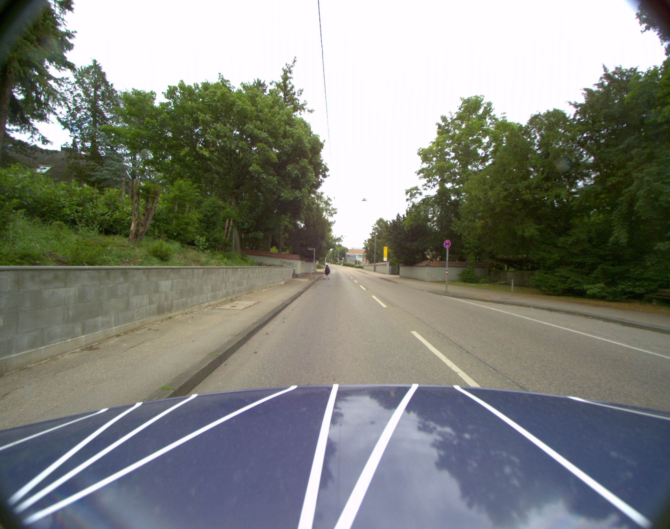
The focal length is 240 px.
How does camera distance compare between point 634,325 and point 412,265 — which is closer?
point 634,325

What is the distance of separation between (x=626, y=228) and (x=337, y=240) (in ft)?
98.7

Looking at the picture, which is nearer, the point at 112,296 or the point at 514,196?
the point at 112,296

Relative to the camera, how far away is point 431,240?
25.5 metres

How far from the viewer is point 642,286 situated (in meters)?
9.82

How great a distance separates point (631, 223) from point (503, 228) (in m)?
4.78

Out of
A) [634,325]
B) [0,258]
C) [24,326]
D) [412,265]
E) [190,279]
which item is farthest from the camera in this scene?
[412,265]

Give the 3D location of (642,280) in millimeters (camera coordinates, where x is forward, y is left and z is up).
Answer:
(9727, -12647, -548)

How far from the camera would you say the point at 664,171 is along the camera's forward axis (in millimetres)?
8102

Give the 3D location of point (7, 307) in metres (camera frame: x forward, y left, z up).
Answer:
(2.79, 3.90, -0.48)

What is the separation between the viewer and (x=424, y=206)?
21.5 m

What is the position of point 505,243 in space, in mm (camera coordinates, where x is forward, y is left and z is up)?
(14366, -10367, 1416)

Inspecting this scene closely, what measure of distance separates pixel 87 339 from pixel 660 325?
13.7 metres

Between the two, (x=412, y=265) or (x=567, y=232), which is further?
(x=412, y=265)

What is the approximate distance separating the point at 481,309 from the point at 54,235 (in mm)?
13233

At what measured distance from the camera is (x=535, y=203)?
42.1ft

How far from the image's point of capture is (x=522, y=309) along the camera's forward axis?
9.50 m

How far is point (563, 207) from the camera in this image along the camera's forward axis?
38.0ft

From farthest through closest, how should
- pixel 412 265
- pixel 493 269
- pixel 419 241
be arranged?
pixel 412 265, pixel 419 241, pixel 493 269

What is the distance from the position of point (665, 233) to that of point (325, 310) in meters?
13.2

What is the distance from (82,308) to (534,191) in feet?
53.8

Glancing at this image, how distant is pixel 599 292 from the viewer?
1038cm

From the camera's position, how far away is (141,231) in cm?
771
